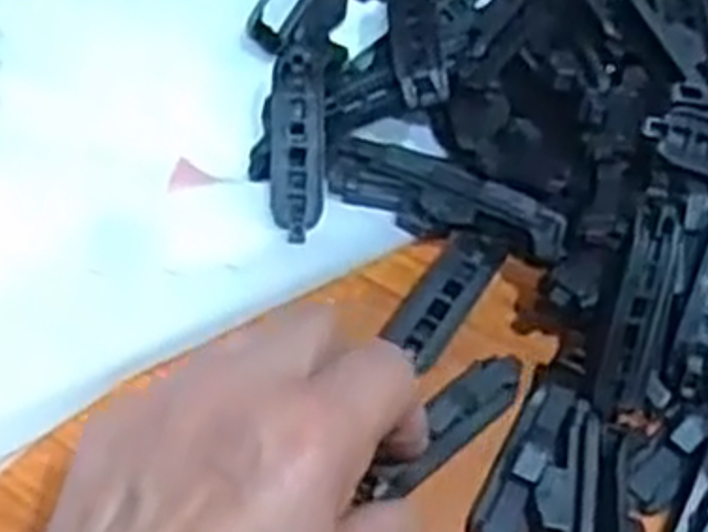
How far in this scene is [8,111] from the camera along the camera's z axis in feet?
1.412

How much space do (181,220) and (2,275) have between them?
0.207ft

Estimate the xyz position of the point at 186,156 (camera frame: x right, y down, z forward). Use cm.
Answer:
(-6.1, -4.0, 45.1)

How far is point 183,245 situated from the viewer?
42.5 centimetres

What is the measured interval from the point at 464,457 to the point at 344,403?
0.091 m

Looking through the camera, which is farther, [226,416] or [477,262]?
[477,262]

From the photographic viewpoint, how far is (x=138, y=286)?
1.367 feet

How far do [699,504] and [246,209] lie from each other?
0.581 feet

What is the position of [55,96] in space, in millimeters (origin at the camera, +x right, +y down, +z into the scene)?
(-106, -60, 441)

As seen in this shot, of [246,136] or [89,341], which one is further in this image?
[246,136]

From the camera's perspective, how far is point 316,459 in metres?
0.313

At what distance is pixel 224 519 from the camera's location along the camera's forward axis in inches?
11.88

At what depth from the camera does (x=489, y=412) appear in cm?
40.7

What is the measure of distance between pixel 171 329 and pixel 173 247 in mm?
30

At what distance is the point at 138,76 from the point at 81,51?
22 millimetres

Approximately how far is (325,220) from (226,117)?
0.059 meters

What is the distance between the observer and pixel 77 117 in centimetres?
44.1

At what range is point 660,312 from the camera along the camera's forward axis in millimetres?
406

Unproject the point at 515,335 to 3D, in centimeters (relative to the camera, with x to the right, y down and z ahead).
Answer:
(5.5, 2.4, 43.2)

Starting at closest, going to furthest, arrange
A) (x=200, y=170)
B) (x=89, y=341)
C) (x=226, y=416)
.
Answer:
(x=226, y=416) → (x=89, y=341) → (x=200, y=170)

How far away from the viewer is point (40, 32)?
45.5 cm

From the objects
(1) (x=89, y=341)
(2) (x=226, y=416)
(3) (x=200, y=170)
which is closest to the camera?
(2) (x=226, y=416)
